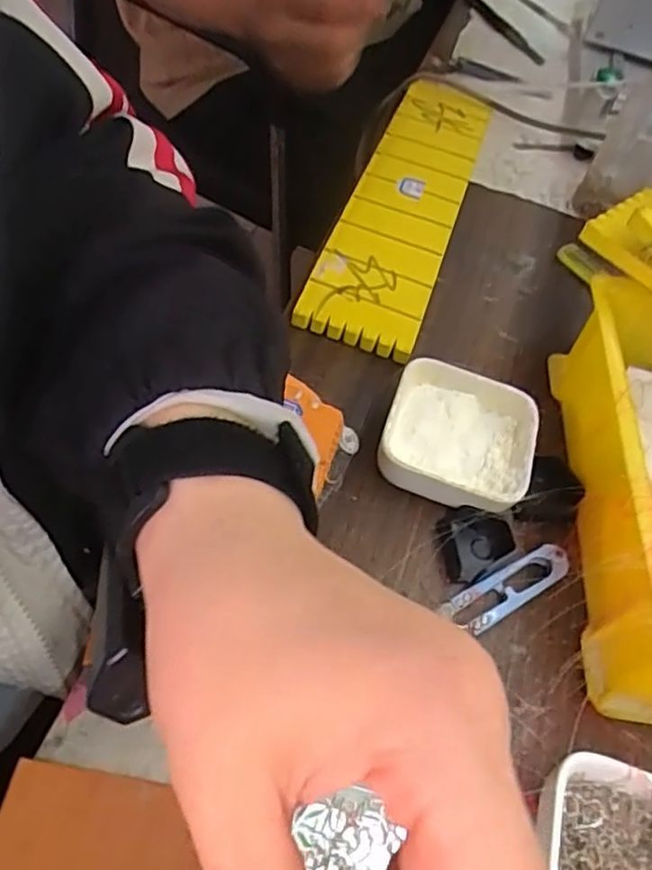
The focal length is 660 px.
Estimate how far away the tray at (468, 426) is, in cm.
37.8
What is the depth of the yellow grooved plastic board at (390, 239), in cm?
52.4
